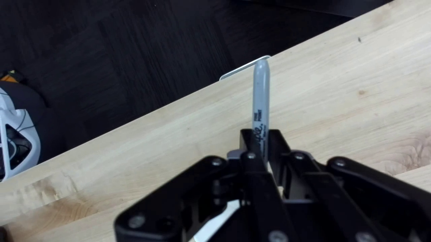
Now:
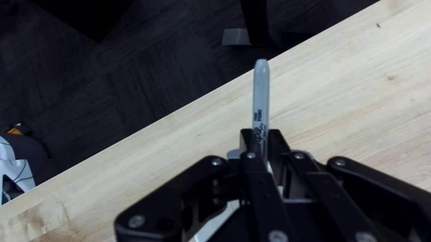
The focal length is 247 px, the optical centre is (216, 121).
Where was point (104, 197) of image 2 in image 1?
[106, 175]
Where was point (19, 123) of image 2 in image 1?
[12, 71]
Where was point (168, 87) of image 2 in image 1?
[163, 41]
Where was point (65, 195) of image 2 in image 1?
[72, 171]
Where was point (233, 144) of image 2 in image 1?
[219, 139]
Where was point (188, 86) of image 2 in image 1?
[183, 41]
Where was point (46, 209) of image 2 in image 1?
[56, 181]
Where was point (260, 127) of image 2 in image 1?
moved
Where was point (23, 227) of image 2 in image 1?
[37, 193]
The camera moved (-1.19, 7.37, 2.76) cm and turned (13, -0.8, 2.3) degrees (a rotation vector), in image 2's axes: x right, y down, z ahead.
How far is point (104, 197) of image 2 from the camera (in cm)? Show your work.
Match in image 1: (106, 175)
Lens distortion: small
Corrected for the turn = (106, 175) rotated by (-13, 0.8, -2.3) degrees = (105, 242)
Parallax in y = 242 - 197 = 45 px
Pixels from centre = 242 - 121 = 121 px
Depth = (focal length * move down - pixels from centre * move ahead) / parallax = (247 * 7.37 - 121 * 2.76) / 45 = (1820.39 - 333.96) / 45 = 1486.43 / 45 = 33.0 cm
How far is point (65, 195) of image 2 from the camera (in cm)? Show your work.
Match in image 1: (72, 171)
Lens distortion: small
Corrected for the turn = (72, 171) rotated by (-13, 0.8, -2.3) degrees = (69, 239)
Parallax in y = 239 - 195 = 44 px
Pixels from centre = 239 - 121 = 118 px
Depth = (focal length * move down - pixels from centre * move ahead) / parallax = (247 * 7.37 - 118 * 2.76) / 44 = (1820.39 - 325.68) / 44 = 1494.71 / 44 = 34.0 cm
